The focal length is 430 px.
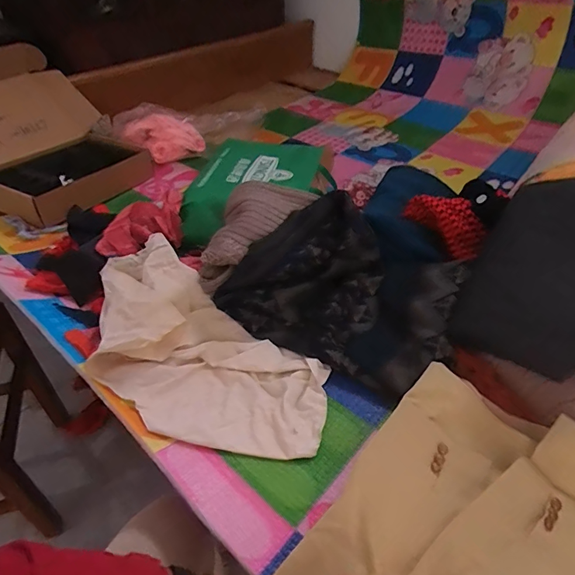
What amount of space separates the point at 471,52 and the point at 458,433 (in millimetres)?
1569

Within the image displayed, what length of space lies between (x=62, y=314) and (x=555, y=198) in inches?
34.14

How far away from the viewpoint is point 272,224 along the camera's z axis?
2.534ft

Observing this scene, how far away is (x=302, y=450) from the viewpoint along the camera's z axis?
2.002ft

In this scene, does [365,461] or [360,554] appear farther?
[365,461]

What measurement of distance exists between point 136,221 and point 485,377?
72.7 centimetres

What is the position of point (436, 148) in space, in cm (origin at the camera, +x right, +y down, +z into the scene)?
(49.0, -45.5, 140.7)

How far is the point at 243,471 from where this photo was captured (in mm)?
594

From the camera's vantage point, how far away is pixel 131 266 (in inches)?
32.82

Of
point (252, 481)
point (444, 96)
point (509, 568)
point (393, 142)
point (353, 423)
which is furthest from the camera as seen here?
point (444, 96)

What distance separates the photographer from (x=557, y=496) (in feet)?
1.788

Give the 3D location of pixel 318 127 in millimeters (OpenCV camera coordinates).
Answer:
(114, -582, 1563)

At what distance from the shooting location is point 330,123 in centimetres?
160.5

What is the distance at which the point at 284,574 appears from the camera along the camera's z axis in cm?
49.3

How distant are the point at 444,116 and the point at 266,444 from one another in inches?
55.25

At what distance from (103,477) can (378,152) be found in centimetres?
137.3

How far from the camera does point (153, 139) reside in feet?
4.245

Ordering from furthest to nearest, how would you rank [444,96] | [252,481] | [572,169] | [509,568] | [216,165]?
[444,96], [216,165], [572,169], [252,481], [509,568]

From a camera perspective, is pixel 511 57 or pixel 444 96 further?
pixel 444 96

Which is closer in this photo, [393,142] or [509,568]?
[509,568]

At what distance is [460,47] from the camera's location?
164.5 cm

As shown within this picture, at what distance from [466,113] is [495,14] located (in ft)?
1.197

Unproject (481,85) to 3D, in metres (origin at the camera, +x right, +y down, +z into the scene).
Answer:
(0.736, -0.765, 1.625)
